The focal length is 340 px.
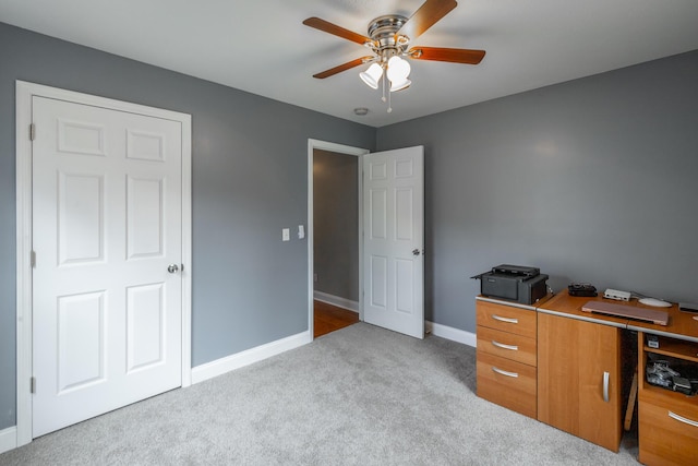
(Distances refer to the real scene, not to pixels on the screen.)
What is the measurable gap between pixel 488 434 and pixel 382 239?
217 cm

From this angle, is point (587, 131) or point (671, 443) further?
point (587, 131)

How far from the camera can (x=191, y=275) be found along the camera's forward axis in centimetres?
258

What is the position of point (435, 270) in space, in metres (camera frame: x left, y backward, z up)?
(-0.93, -3.59, -0.40)

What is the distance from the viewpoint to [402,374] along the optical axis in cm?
277

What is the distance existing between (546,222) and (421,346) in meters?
1.62

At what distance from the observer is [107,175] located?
2189 millimetres

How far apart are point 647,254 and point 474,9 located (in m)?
2.06

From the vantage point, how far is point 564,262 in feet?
9.04

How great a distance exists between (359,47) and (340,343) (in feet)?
8.66

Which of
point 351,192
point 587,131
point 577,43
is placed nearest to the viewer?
point 577,43

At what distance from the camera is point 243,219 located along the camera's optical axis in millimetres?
2889

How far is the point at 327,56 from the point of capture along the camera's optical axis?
7.37ft

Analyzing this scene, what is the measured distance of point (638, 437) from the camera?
1897 mm

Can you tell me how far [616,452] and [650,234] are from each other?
1451mm

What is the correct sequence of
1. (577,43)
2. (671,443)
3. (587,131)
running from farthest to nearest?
1. (587,131)
2. (577,43)
3. (671,443)

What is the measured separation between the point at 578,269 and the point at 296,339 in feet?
8.39

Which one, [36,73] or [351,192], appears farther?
[351,192]

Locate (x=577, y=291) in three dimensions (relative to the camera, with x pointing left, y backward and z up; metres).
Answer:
(-1.64, -2.41, -0.42)

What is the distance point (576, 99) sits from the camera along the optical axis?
104 inches

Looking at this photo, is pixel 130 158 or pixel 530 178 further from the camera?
pixel 530 178

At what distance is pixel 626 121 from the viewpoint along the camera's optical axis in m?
2.44

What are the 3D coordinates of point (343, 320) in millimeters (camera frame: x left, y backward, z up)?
(74, -4137, -1075)
